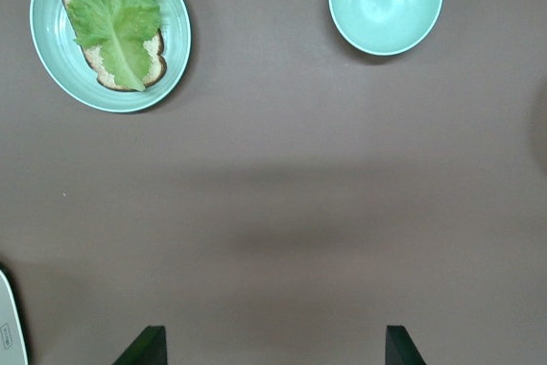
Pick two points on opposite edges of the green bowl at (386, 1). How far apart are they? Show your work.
Real size ≈ 13.3 cm
Edge pixels: (329, 7), (440, 7)
Size in pixels = 440 - 329 = 111 px
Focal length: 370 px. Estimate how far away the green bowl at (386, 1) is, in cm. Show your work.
Depth = focal length * real size / size in pixels = 370 * 13.3 / 111 = 44.3 cm
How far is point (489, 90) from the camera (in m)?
0.512
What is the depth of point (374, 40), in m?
0.474
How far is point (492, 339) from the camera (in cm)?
60.3
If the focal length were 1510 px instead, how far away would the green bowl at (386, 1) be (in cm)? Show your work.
Depth = focal length * real size / size in pixels = 1510 * 13.3 / 111 = 180.9 cm
